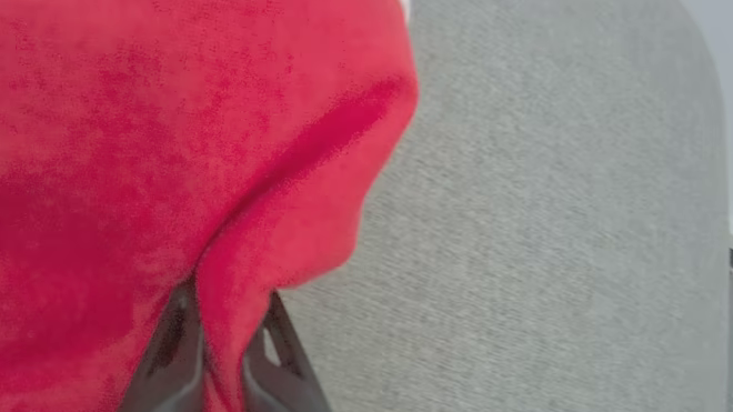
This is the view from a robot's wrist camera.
**Question:** From where this photo was taken, how far away is pixel (x=405, y=359)? (in meters)
**Answer:** 0.16 m

**Question:** From where this photo was taken, how far away is pixel (x=711, y=339)? (in meters)
**Answer:** 0.28 m

**Question:** From where this photo was taken, how far away is pixel (x=689, y=199)? (in meters)
**Answer:** 0.30 m

**Question:** From where this photo was taken, how far away is pixel (x=365, y=373)? (in meters)
**Answer:** 0.15 m

**Question:** From where this photo was taken, how far away is pixel (x=562, y=113)? (in meters)
**Answer:** 0.24 m

**Question:** From where this photo was taken, how far away is pixel (x=492, y=285)? (in meters)
**Answer:** 0.19 m

